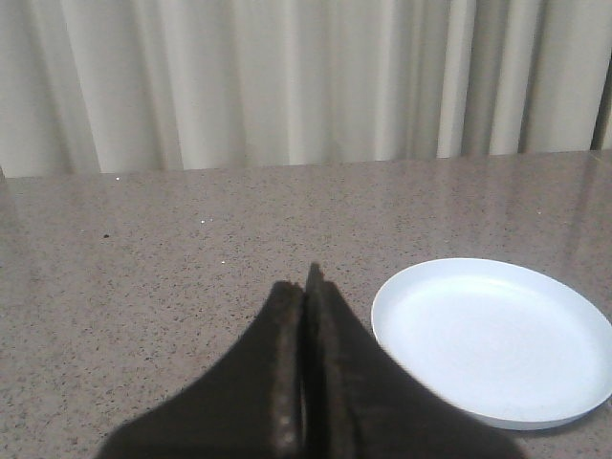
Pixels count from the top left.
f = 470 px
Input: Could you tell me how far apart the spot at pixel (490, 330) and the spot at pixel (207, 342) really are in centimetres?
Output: 23.9
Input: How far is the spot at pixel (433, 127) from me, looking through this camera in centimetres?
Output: 75.2
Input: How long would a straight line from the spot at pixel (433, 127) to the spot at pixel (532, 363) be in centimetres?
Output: 46.4
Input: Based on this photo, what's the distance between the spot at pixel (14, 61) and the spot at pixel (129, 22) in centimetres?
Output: 18.1
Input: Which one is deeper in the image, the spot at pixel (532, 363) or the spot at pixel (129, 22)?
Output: spot at pixel (129, 22)
